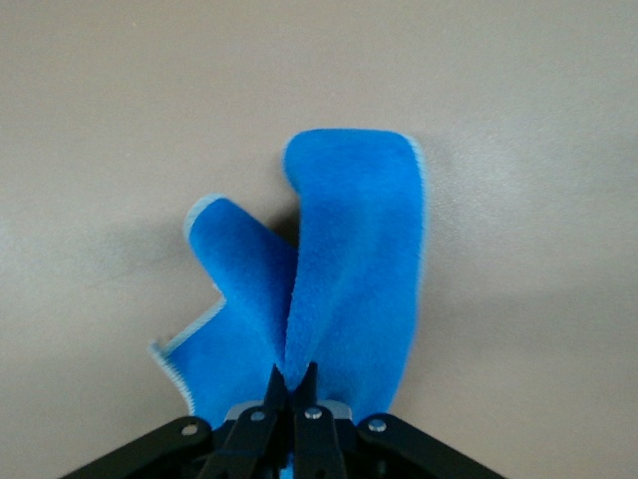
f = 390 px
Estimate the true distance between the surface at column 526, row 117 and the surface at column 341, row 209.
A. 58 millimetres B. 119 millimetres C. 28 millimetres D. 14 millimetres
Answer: B
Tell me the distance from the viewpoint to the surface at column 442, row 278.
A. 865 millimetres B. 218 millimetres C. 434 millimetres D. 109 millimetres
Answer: B
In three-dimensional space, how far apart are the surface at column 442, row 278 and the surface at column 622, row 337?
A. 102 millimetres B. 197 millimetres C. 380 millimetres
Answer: A
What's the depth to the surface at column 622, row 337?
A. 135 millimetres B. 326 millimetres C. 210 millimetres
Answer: C
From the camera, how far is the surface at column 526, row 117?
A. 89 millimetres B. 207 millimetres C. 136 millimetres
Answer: B
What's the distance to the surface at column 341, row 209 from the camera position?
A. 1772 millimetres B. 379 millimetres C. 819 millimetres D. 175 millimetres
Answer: D
